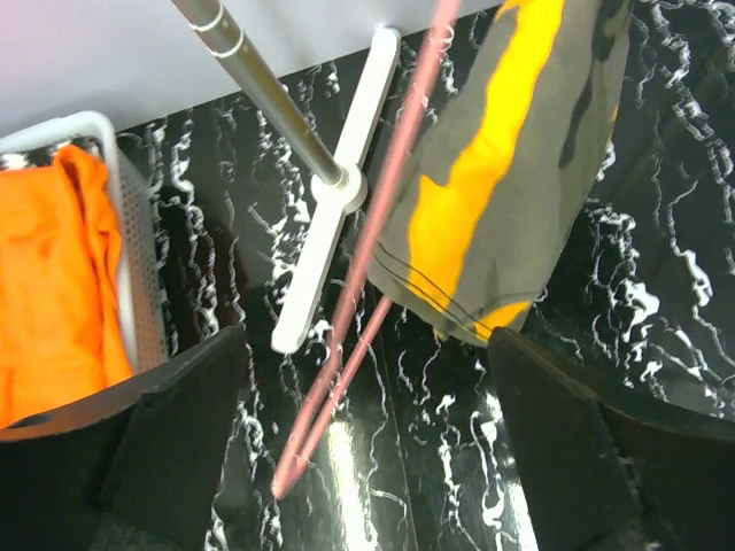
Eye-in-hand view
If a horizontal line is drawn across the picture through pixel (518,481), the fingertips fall above it.
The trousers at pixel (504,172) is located 12.7 cm from the end effector's fingertips.
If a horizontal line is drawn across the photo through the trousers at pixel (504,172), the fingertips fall below it.
